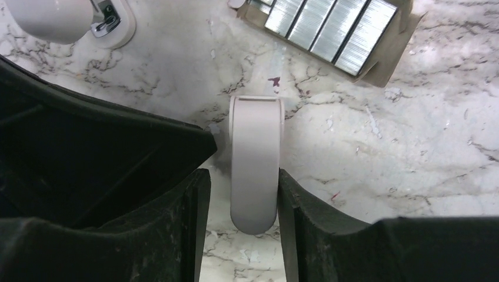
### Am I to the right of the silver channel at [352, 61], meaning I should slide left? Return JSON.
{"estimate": false}

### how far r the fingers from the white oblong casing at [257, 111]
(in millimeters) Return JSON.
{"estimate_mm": 46}

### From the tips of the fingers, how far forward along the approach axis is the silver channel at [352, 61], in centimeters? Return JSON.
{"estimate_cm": 3.1}

